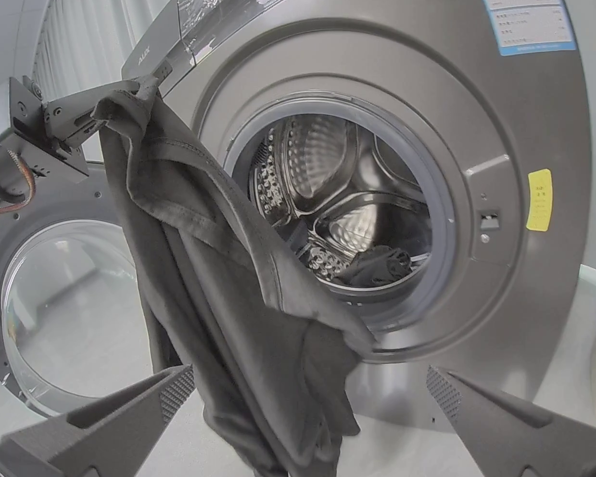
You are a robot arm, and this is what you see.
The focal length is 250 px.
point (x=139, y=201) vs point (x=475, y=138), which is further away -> Point (x=475, y=138) is farther.
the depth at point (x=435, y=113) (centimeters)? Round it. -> 18cm from the camera.
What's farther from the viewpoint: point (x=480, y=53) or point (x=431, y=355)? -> Point (x=431, y=355) is farther.
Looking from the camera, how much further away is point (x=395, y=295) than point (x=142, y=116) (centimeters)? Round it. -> It's 21cm deeper.
